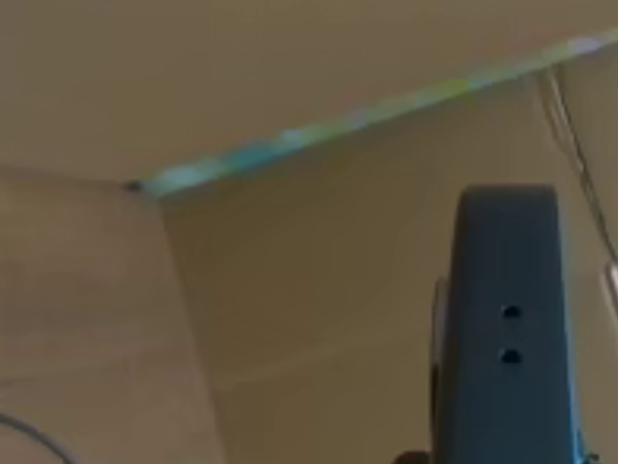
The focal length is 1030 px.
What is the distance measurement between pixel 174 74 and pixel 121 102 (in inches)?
2.10

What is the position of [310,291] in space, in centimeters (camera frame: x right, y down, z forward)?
(0.6, 6.0, 108.8)

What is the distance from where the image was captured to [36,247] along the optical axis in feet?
3.00

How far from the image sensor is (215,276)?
1122 millimetres

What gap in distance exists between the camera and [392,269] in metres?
1.06

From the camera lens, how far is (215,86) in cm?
83.6

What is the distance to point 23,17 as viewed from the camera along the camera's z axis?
62.7cm

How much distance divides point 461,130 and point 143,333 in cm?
36.5

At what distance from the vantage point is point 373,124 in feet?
3.52

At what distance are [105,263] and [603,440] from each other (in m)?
0.50

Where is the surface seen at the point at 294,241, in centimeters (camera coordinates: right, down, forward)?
(-1.1, 0.8, 109.6)

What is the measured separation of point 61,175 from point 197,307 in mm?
226

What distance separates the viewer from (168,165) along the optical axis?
104.4 cm

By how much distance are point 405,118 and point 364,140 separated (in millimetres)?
49

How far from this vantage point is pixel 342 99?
955 millimetres

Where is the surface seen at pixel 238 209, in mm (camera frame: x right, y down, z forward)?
(-69, -25, 1118)

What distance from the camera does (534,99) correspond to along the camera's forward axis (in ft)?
3.35
